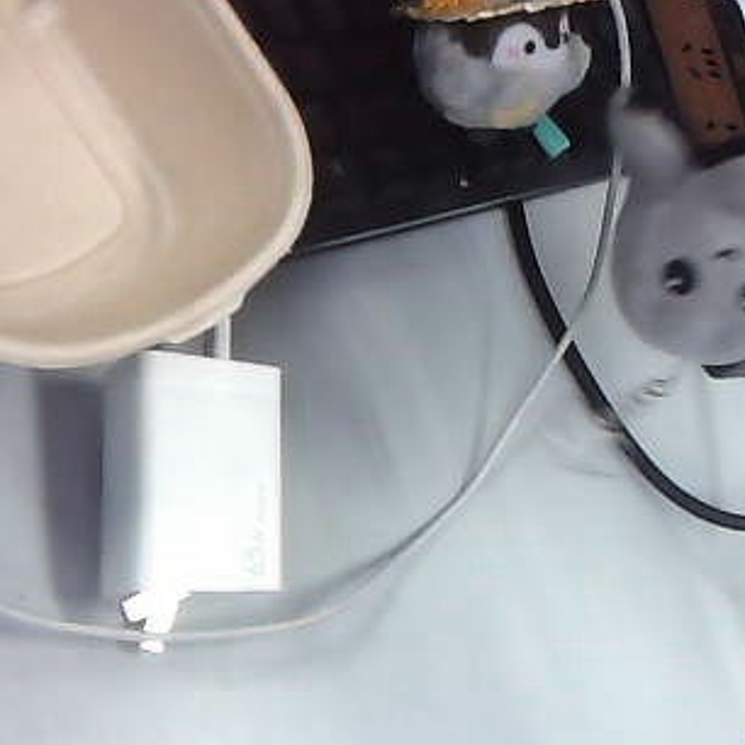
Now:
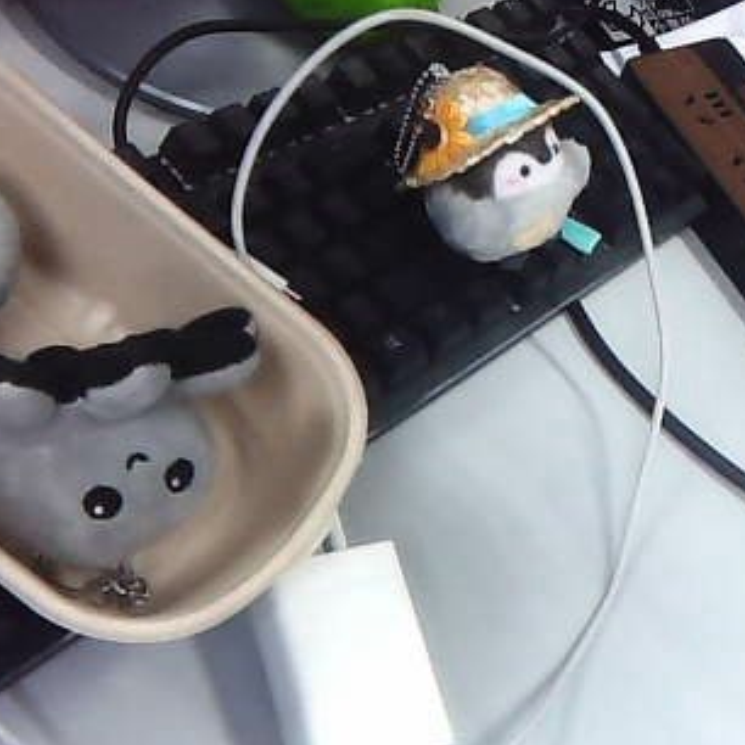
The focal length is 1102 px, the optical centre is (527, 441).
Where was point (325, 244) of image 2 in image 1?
[299, 40]
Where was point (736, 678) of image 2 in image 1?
[554, 611]
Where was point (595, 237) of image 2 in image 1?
[564, 144]
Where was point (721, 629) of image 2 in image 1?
[555, 562]
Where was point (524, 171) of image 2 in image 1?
[528, 48]
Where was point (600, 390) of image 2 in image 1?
[513, 298]
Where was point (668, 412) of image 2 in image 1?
[573, 343]
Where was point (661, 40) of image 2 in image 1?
out of view
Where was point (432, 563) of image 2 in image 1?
[303, 406]
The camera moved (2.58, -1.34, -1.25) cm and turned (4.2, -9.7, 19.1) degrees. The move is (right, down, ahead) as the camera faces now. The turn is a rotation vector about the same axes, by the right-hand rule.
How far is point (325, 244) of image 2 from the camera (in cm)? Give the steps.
In image 1: (299, 40)
Lens distortion: small
Corrected for the turn = (299, 40) rotated by (-4.2, 9.7, -19.1) degrees = (389, 199)
Disparity in x = 389 − 325 = 64 px
Pixels from centre = 389 − 527 = -138 px
Depth = (focal length × move right − pixels from centre × move ahead) / disparity = (1102 × 2.58 − (-138) × (-1.25)) / 64 = (2843.16 − 172.5) / 64 = 2670.66 / 64 = 41.7 cm
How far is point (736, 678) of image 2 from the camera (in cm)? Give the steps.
In image 1: (554, 611)
Lens distortion: small
Corrected for the turn = (554, 611) rotated by (-4.2, 9.7, -19.1) degrees = (812, 648)
Disparity in x = 812 − 736 = 76 px
Pixels from centre = 812 − 527 = 285 px
Depth = (focal length × move right − pixels from centre × move ahead) / disparity = (1102 × 2.58 − 285 × (-1.25)) / 76 = (2843.16 − (-356.25)) / 76 = 3199.41 / 76 = 42.1 cm
